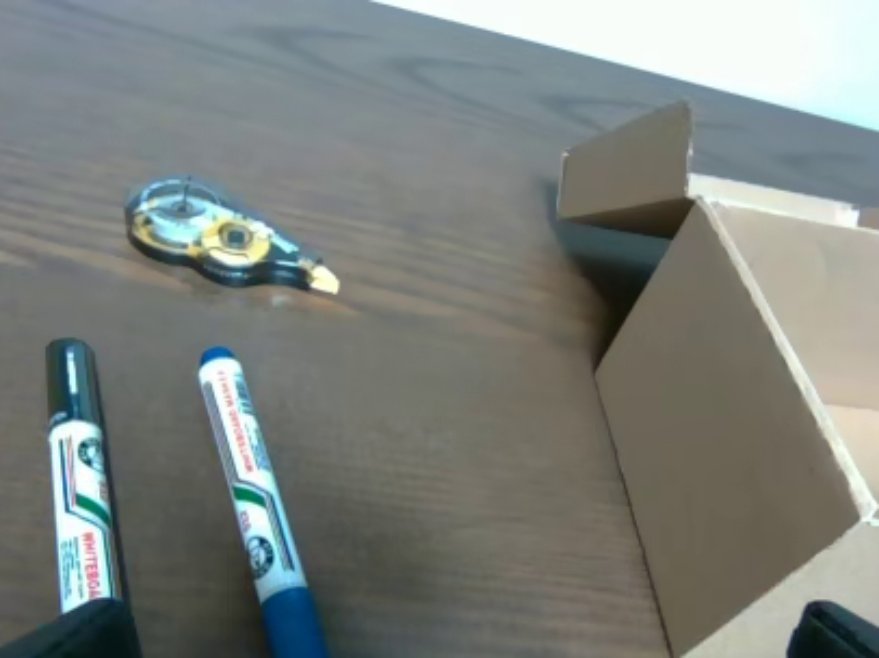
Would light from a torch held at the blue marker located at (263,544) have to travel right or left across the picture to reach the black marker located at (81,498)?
Left
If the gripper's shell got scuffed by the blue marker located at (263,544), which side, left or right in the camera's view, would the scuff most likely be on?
Left
